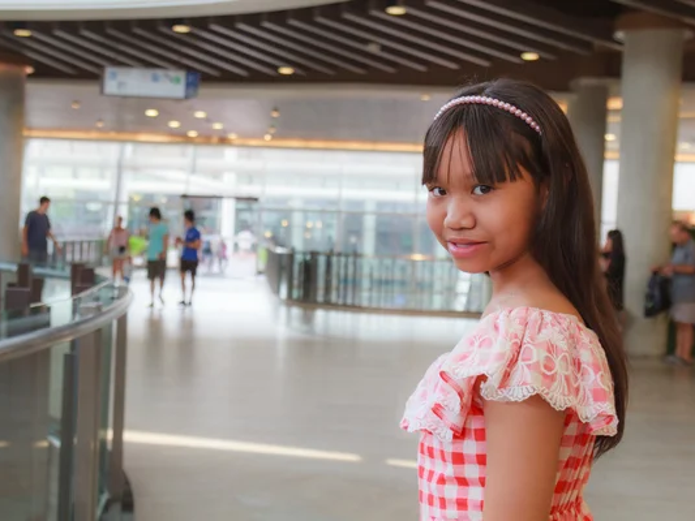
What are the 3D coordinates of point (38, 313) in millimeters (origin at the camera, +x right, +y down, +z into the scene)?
(-1017, 174, 3319)

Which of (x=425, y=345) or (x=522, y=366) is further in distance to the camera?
(x=425, y=345)

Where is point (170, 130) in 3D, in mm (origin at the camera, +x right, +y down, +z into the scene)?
(-5093, -3726, 28972)

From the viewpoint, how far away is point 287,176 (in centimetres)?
3169

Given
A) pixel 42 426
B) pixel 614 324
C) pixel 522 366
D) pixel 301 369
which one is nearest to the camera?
pixel 522 366

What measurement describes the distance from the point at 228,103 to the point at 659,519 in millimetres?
17594

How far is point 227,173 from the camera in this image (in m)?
31.8

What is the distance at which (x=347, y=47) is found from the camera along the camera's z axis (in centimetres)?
1516

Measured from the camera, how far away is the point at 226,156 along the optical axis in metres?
31.6

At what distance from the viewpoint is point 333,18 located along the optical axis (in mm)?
12805

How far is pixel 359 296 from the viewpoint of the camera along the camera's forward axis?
2003 centimetres

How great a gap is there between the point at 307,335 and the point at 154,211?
4712 mm

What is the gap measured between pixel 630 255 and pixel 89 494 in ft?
33.3

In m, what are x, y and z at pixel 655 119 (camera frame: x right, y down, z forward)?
(3.81, -1.75, 12.49)

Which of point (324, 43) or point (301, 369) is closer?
point (301, 369)

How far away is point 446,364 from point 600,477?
5.03 meters

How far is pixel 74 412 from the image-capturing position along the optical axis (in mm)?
3731

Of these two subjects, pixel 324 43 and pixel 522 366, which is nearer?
pixel 522 366

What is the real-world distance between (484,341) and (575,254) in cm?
20

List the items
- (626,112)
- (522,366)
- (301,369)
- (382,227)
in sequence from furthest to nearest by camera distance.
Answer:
(382,227) → (626,112) → (301,369) → (522,366)

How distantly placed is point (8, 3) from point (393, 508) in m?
11.0

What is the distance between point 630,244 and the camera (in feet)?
42.0

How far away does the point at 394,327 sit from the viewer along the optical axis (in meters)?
15.6
